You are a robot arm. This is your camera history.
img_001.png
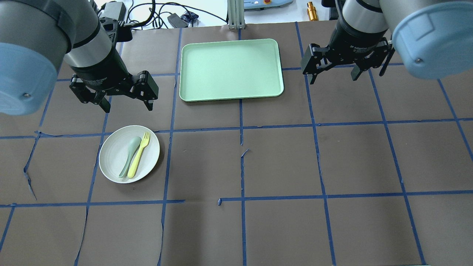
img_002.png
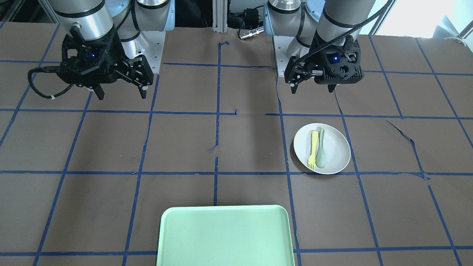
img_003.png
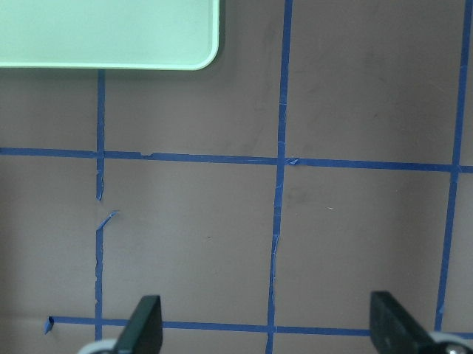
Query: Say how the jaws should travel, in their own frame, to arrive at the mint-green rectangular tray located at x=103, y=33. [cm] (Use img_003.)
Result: left 19.0 cm, up 21.6 cm, forward 30.8 cm
